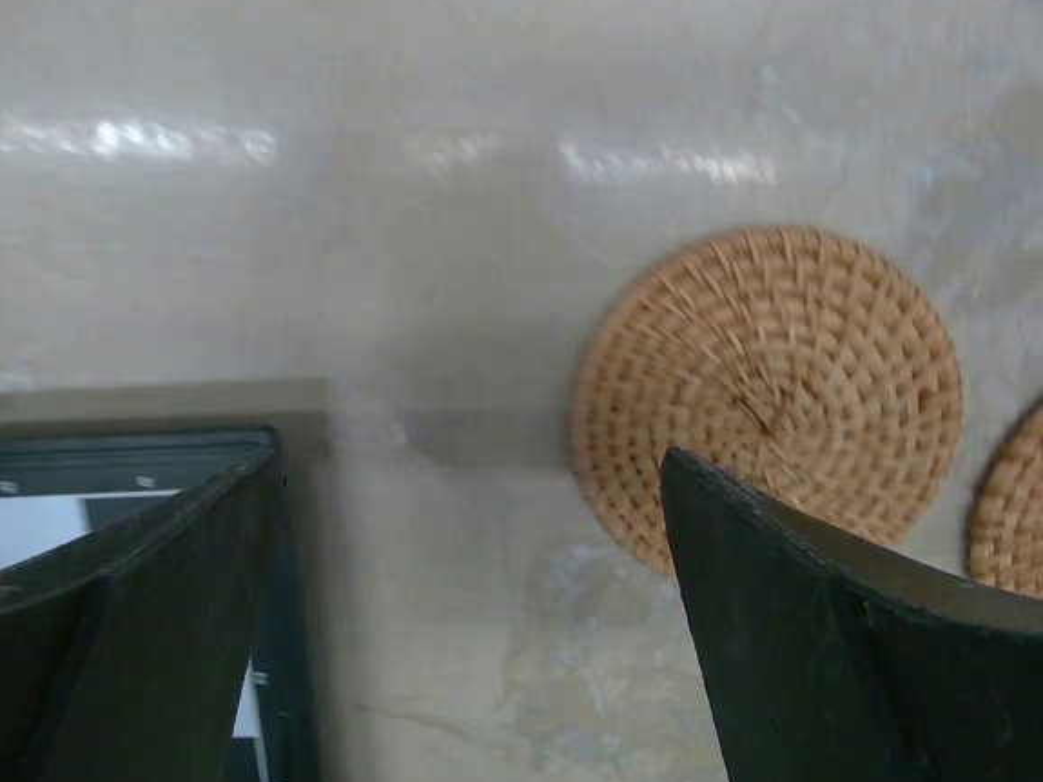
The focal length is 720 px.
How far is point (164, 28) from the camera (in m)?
0.166
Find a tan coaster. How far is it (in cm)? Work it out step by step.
Location: (779, 352)
Endpoints: (572, 424), (956, 367)
Size in the image = sqrt((956 - 572)^2 + (424 - 367)^2) = 388 px
Real size ≈ 9.9 cm
Distance = focal length * real size / size in the image = 720 * 9.9 / 388 = 18.4 cm
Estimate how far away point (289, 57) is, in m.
0.167
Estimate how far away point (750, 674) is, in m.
0.103
